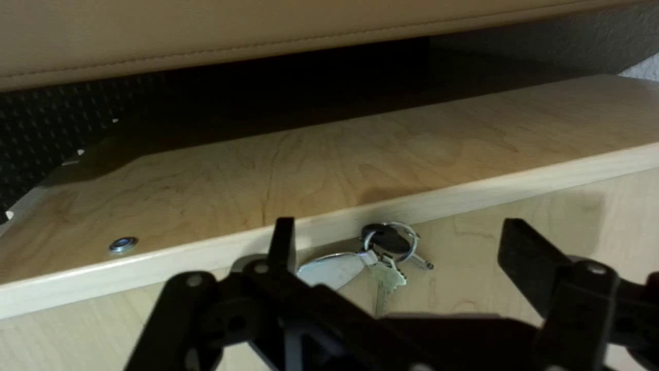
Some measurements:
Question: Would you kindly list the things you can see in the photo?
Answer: I can see a black gripper, a bunch of keys on a ring, a light wooden surface with a small round metal fitting, and a tan panel with a stitched seam.

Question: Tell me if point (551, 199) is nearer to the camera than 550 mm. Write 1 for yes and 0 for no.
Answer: 1

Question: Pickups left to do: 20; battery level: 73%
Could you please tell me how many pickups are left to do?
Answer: There are 20 pickups left to do.

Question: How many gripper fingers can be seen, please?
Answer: There are two gripper fingers in view.

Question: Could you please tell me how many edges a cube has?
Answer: Twelve edges.

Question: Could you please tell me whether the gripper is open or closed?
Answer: The gripper is open.

